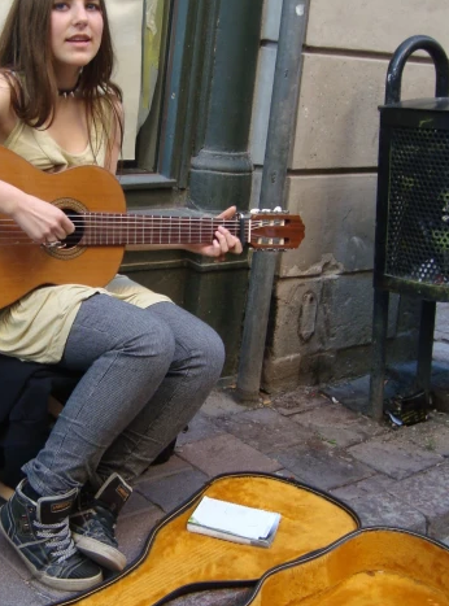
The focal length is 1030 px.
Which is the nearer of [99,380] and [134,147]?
[99,380]

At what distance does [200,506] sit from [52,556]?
538mm

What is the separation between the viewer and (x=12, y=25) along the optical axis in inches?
111

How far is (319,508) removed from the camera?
10.4 feet

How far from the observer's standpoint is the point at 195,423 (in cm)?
387

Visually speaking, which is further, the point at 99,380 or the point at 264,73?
the point at 264,73

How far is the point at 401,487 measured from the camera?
355cm

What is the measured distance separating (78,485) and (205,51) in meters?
1.91

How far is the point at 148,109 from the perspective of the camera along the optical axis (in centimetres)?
398

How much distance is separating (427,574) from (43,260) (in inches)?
54.8

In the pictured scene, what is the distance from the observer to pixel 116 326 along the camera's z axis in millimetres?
2663

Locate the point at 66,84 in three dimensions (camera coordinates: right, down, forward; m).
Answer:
(-0.45, -0.62, 2.94)

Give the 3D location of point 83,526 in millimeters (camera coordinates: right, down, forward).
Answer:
(-388, 616, 2805)

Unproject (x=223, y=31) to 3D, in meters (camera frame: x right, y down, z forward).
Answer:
(0.00, -1.02, 3.90)

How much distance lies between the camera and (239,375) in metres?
4.13

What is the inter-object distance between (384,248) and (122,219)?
130 centimetres

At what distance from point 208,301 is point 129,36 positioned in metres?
1.05

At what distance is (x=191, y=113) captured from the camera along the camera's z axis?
13.1 feet

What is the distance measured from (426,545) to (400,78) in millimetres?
1784

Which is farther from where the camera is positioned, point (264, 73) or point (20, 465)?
point (264, 73)

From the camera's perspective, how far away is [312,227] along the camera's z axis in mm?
4165
